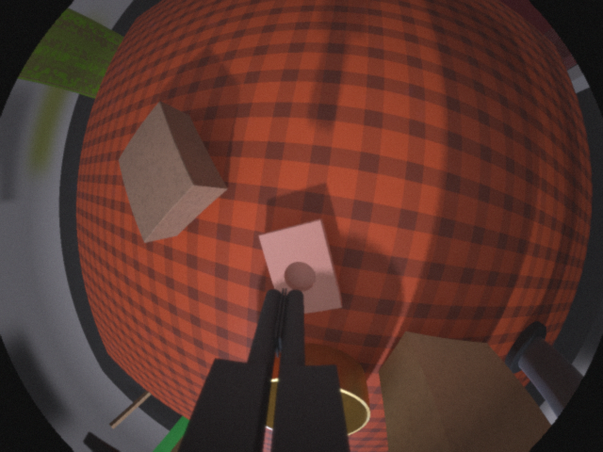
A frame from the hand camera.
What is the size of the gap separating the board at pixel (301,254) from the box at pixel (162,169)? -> approximately 5.6 centimeters
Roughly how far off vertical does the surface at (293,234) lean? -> approximately 90 deg
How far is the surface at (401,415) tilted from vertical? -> approximately 0 deg
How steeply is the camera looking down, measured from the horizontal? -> approximately 78 deg
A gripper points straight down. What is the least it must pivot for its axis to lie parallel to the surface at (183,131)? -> approximately 0 deg
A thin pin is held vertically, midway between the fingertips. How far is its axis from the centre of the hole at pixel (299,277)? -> approximately 0.3 centimeters
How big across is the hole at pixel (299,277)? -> approximately 2.7 centimeters
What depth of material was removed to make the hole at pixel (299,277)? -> approximately 0.9 centimeters
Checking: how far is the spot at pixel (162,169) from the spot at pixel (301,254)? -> approximately 13.9 centimeters
